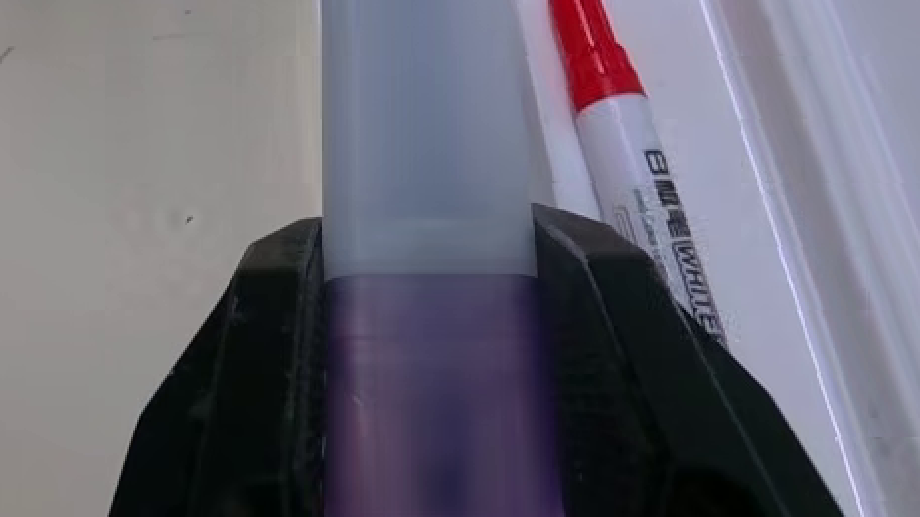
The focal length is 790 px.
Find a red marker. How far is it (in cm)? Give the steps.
Pixel: (630, 175)
Edges: (590, 172), (660, 148)
Apparent size = sqrt((660 - 590)^2 + (172 - 148)^2) = 74 px
Actual size ≈ 1.4 cm
Depth = focal length * actual size / apparent size = 790 * 1.4 / 74 = 14.9 cm
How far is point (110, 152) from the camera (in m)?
0.16
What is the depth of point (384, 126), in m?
0.09
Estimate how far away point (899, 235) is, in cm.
13.6
